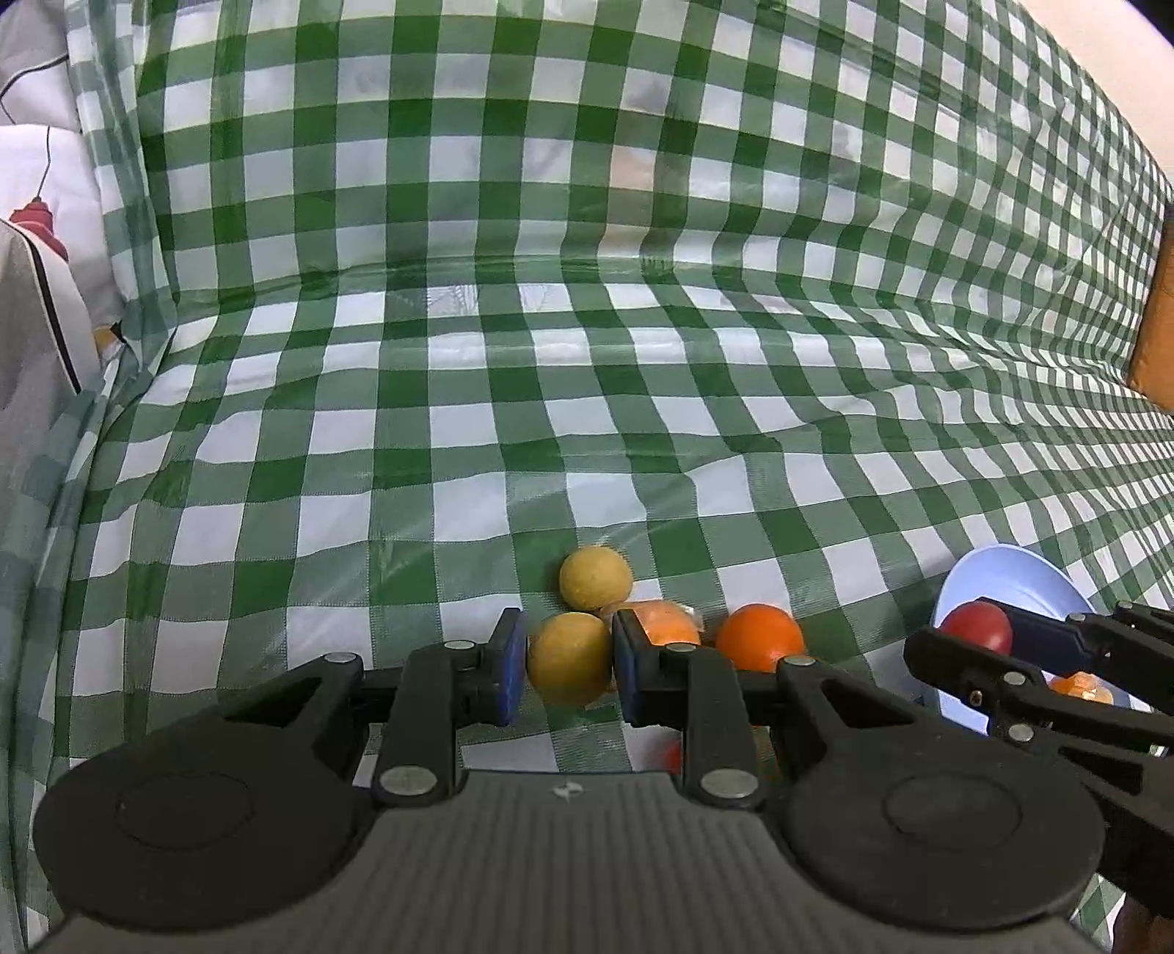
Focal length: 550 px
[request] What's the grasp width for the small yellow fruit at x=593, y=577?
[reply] ~2.8 centimeters
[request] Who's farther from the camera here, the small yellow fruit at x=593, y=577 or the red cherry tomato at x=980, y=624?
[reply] the small yellow fruit
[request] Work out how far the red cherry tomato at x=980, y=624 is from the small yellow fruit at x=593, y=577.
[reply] ~14.5 centimeters
